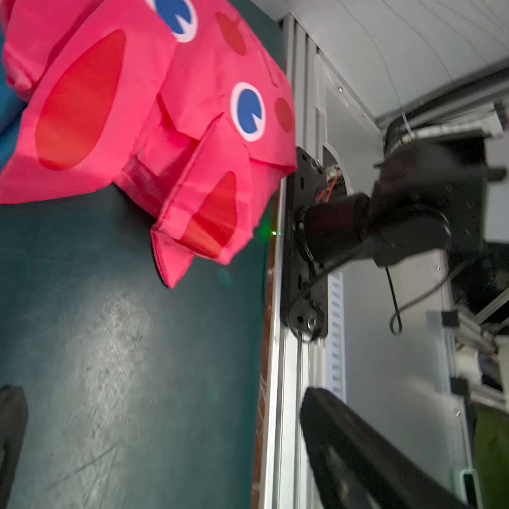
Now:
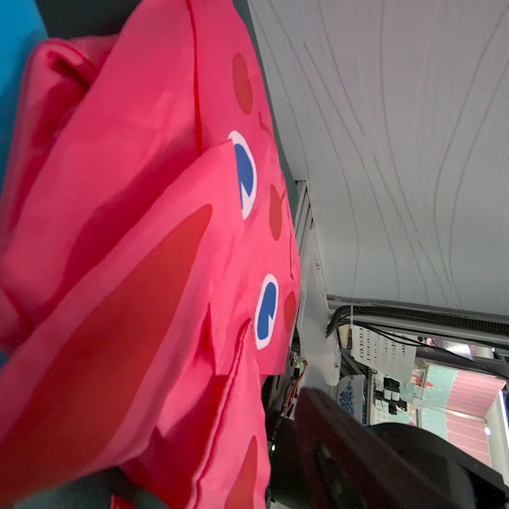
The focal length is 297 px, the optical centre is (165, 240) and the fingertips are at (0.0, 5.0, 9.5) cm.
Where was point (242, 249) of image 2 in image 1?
[194, 61]
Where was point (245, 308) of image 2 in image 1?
[214, 104]
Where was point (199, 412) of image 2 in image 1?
[181, 161]
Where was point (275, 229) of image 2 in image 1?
[236, 46]
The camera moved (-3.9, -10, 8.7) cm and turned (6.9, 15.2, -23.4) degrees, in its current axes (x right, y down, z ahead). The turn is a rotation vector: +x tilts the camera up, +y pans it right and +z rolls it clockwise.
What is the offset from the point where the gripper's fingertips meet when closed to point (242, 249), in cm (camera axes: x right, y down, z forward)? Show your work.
Match in image 1: (194, 61)
Lens distortion: small, but non-square pixels can throw off triangulation
Depth by eye ≈ 17.0 cm
Right of the camera = (x - centre x) × depth / focal length = (242 - 165) × 17.0 / 297 = 4.4 cm
Down from the camera = (y - centre y) × depth / focal length = (249 - 240) × 17.0 / 297 = 0.5 cm
Offset = (right, down, depth) - fingertips = (4.4, 0.5, 17.0) - (0.0, 5.0, 9.5) = (4.4, -4.5, 7.5) cm
Would the fingertips close on that exact spot? no
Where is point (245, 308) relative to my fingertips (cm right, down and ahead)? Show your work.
Match in image 1: (214, 104)
Lens distortion: small, but non-square pixels can throw off triangulation
Depth by eye ≈ 17.4 cm
Right of the camera ≈ 4.7 cm
Down from the camera ≈ 3.8 cm
Offset = (right, down, depth) - fingertips = (4.7, 3.8, 17.4) - (0.0, 5.0, 9.5) = (4.7, -1.2, 7.9) cm
Would the fingertips close on that exact spot? no
